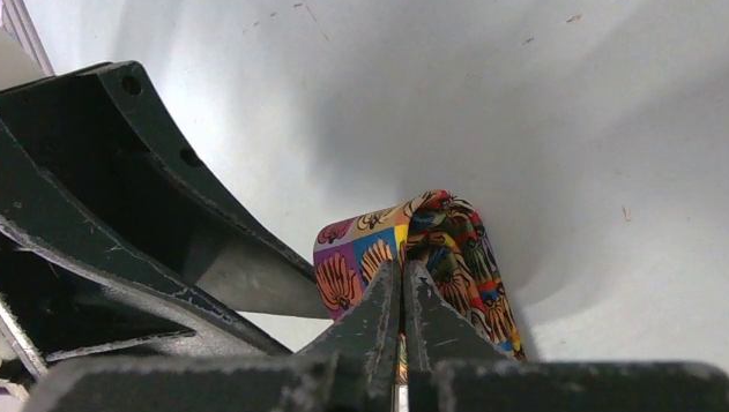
- Between the surface at column 718, row 201 and the surface at column 98, row 51, what's closest to the camera?
- The surface at column 718, row 201 is nearer.
- Between the surface at column 706, row 272 and the surface at column 114, row 140, what's closest to the camera?
- The surface at column 706, row 272 is nearer.
- Between the surface at column 357, row 179 and the surface at column 709, row 17, what's closest to the camera?
- The surface at column 709, row 17 is nearer.
- How much distance separates the camera from the surface at column 180, row 231 in cm?
- 19.5 cm or so.
- Now find how far the surface at column 98, row 51 is from the surface at column 357, row 179. Give it in cm.
- They're about 30.8 cm apart.
- Say how far the surface at column 706, row 272 is from the surface at column 180, row 231. Give it in cm.
- Roughly 17.5 cm.
